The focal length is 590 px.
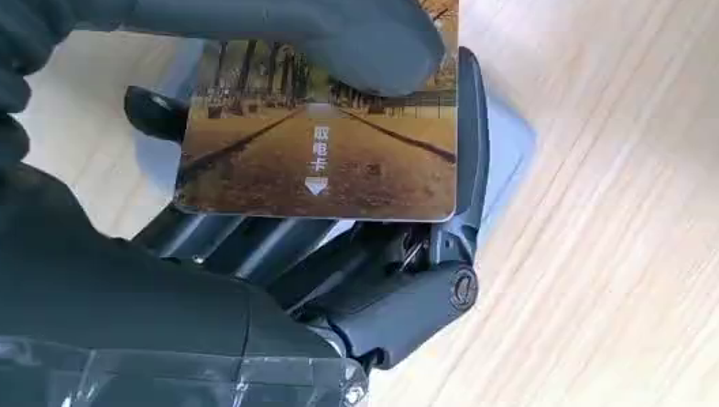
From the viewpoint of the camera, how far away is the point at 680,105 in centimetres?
25.5

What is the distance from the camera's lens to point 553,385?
27.2 cm

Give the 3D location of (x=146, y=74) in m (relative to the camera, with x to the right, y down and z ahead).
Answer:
(-0.073, -0.045, 0.209)

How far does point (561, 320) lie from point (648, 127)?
0.097 meters

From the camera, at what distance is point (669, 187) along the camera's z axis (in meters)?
0.265

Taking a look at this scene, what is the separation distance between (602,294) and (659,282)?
0.034 meters

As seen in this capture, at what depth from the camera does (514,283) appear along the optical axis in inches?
10.02

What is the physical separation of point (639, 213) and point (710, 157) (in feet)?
0.154

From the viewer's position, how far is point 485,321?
0.838 ft

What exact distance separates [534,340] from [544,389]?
26 mm

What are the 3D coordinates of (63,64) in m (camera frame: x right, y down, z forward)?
(-0.097, -0.046, 0.204)

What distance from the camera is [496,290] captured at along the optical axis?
25.3cm

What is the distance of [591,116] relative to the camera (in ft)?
0.810

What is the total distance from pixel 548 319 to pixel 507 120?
0.104 meters

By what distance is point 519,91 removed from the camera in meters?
0.237

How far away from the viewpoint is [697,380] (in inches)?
11.61

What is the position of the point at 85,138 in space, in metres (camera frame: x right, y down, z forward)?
(-0.092, -0.022, 0.209)
